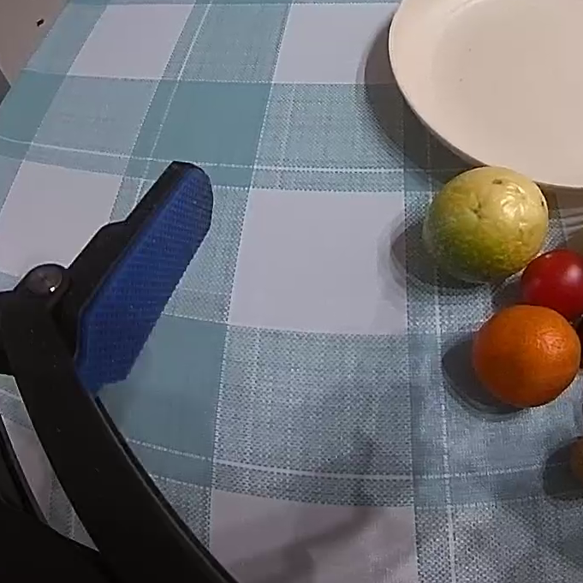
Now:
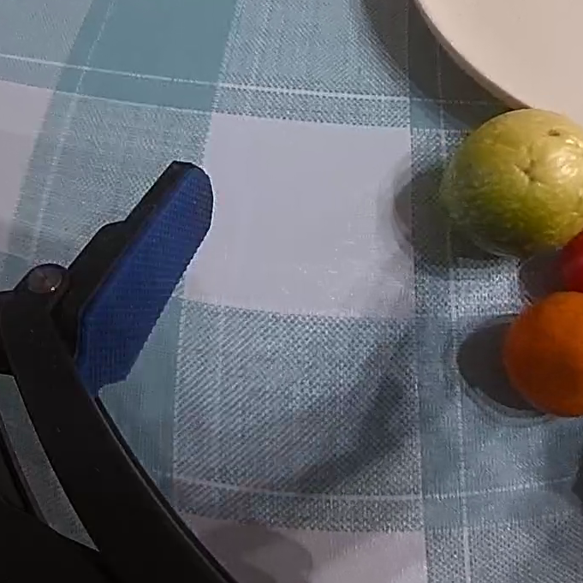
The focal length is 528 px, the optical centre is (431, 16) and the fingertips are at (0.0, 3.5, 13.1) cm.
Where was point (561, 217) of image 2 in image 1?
[506, 245]
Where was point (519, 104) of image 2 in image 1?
[480, 164]
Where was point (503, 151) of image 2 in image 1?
[457, 198]
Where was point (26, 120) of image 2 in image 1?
[102, 200]
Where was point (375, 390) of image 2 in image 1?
[376, 390]
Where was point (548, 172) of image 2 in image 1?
[492, 211]
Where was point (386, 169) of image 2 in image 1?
[385, 224]
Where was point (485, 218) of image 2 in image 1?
[449, 250]
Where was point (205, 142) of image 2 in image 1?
[245, 210]
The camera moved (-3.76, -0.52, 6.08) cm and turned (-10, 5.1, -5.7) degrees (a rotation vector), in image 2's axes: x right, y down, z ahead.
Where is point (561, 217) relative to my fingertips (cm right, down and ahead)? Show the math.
Match in image 1: (506, 245)
Lens distortion: large, but it has little effect on this depth
Corrected for the turn = (506, 245) rotated by (10, -5.1, 5.7) degrees = (438, 145)
Parallax in x = 438 - 561 = -123 px
Pixels from centre = 438 - 431 = 7 px
Depth = (focal length * move right - pixels from centre * move ahead) / parallax = (528 * (-3.76) - 7 * 6.08) / (-123) = (-1985.28 - 42.56) / (-123) = -2027.84 / (-123) = 16.5 cm
Right of the camera ~ 4.4 cm
Down from the camera ~ 6.8 cm
From the fingertips = (right, down, depth) - fingertips = (4.4, 6.8, 16.5) - (0.0, 3.5, 13.1) = (4.4, 3.3, 3.4) cm
Between the fingers? no
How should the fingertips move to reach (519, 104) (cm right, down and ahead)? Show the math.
Match in image 1: (480, 164)
Lens distortion: small
Corrected for the turn = (480, 164) rotated by (10, -5.1, 5.7) degrees = (422, 70)
Parallax in x = 422 - 519 = -97 px
Pixels from centre = 422 - 431 = -9 px
Depth = (focal length * move right - pixels from centre * move ahead) / parallax = (528 * (-3.76) - (-9) * 6.08) / (-97) = (-1985.28 - (-54.72)) / (-97) = -1930.56 / (-97) = 19.9 cm
Right of the camera = (x - centre x) * depth / focal length = (519 - 431) * 19.9 / 528 = 3.3 cm
Down from the camera = (y - centre y) * depth / focal length = (104 - 16) * 19.9 / 528 = 3.3 cm
From the fingertips = (right, down, depth) - fingertips = (3.3, 3.3, 19.9) - (0.0, 3.5, 13.1) = (3.3, -0.2, 6.8) cm
Between the fingers? no
